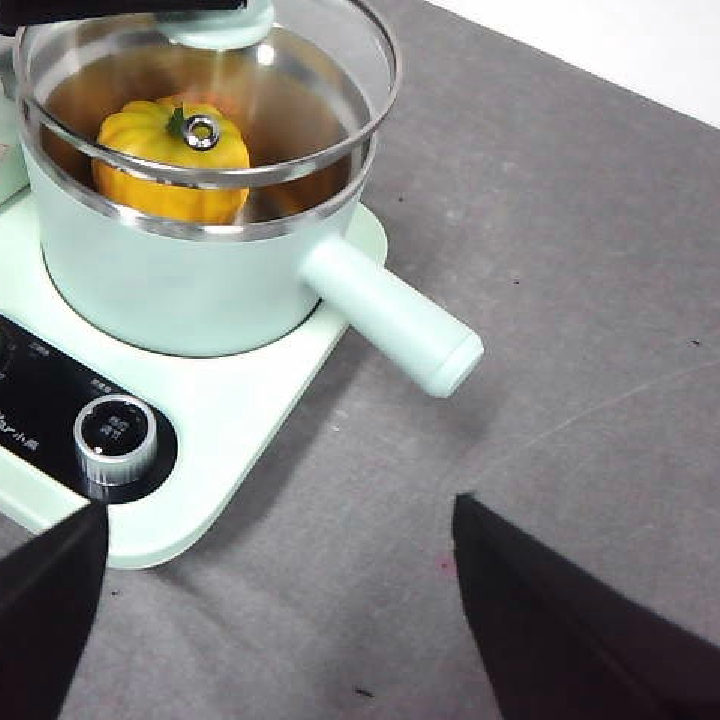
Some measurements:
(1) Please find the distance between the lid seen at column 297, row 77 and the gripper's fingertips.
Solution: 27.3 centimeters.
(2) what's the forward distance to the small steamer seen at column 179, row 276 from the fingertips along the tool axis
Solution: 16.9 centimeters more.
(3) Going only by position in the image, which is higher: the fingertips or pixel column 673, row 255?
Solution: In the image, pixel column 673, row 255 appears higher than the fingertips.
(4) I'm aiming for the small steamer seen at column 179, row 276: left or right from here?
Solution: Confirmed: left.
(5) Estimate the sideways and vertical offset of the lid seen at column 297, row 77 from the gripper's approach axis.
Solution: Move the gripper 0.9 centimeters right and 8.0 centimeters up.
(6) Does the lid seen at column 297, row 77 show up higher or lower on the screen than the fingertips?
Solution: In the image, the lid seen at column 297, row 77 appears higher than the fingertips.
